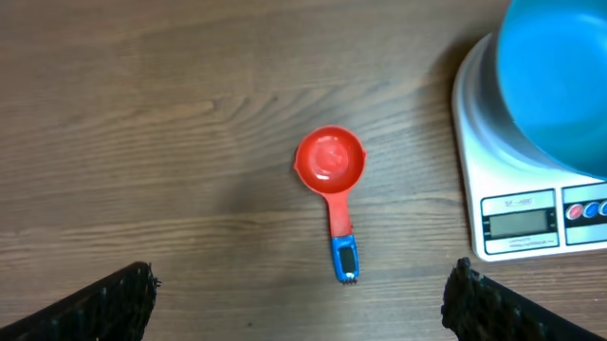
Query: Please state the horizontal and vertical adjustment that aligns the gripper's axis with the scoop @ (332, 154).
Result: Right 28mm / down 48mm.
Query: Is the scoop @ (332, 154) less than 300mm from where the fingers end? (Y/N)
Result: Y.
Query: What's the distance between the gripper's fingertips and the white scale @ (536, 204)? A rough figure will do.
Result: Roughly 284mm.
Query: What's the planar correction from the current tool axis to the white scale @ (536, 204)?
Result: Right 214mm / down 79mm.
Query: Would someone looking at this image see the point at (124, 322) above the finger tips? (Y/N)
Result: N.
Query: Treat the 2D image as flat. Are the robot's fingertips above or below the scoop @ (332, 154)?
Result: Below.
